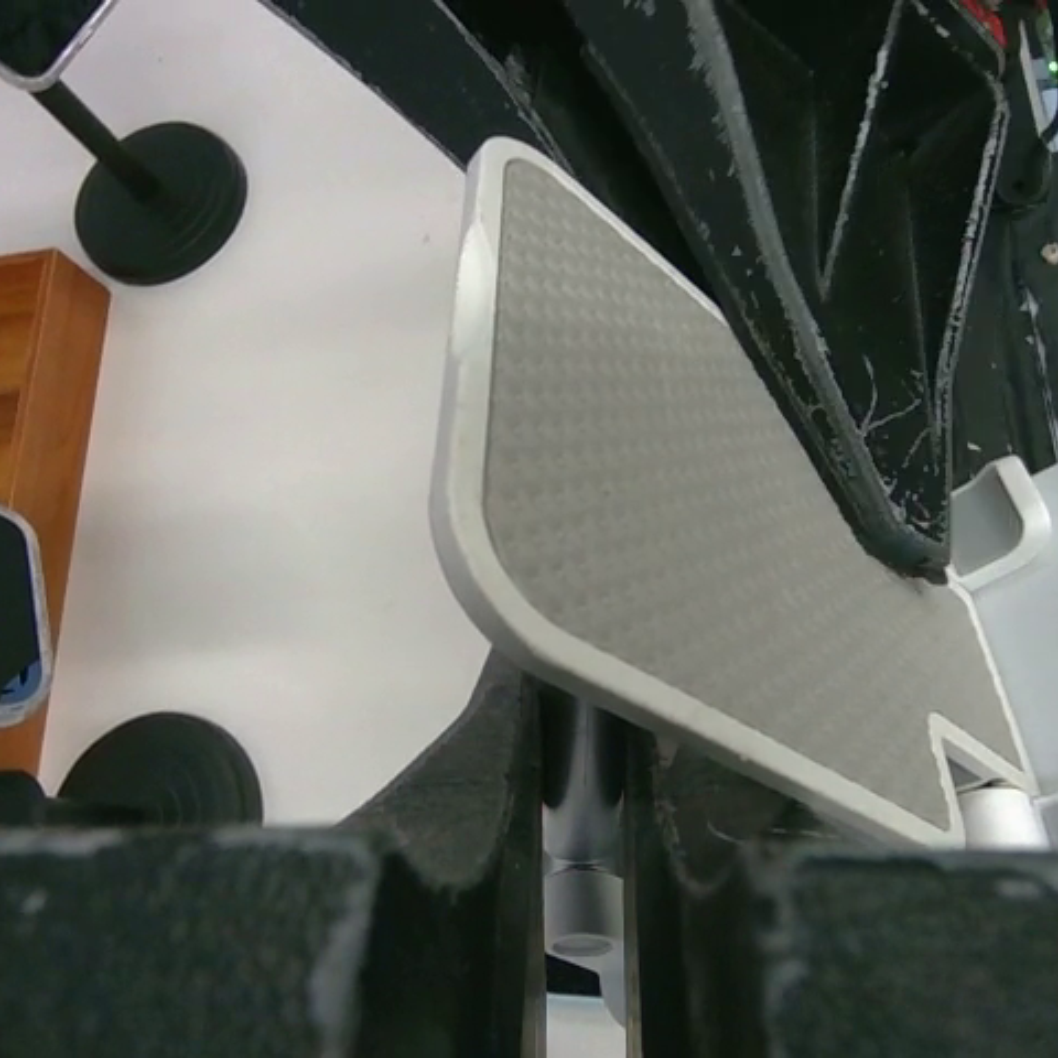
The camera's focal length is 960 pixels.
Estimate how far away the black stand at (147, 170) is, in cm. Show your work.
Physical span ~ 10.0 cm
Edge pixels: (80, 192), (227, 146)
Span in the image = sqrt((227 - 80)**2 + (192 - 146)**2) = 154 px
Distance = focal length * physical span / span in the image = 960 * 10.0 / 154 = 62.3 cm
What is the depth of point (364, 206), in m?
0.572
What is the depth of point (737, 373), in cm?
11.5
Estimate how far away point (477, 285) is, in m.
0.082
